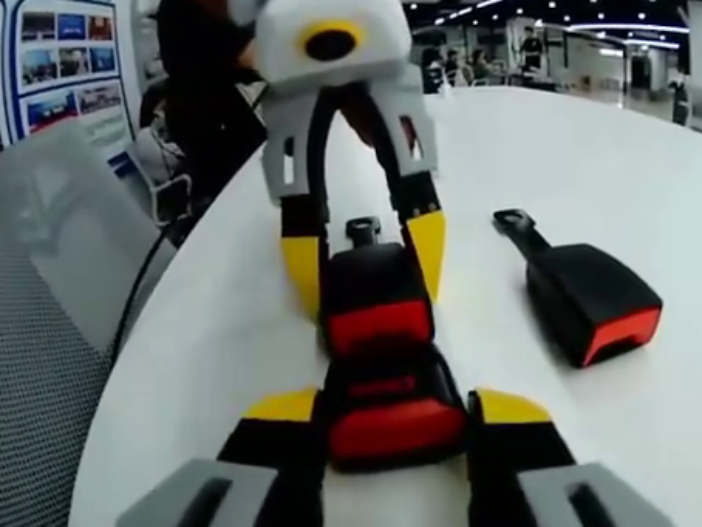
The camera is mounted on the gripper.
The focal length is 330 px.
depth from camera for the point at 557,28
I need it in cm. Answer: I'd estimate 387.9 cm.
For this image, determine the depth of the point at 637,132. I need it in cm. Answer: 46.4 cm or so.
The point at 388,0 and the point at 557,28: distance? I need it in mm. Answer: I get 6706 mm.
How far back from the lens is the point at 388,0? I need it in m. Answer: Looks like 0.104 m.
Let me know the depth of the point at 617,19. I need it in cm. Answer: Estimated at 299.4 cm.
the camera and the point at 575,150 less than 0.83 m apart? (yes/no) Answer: yes
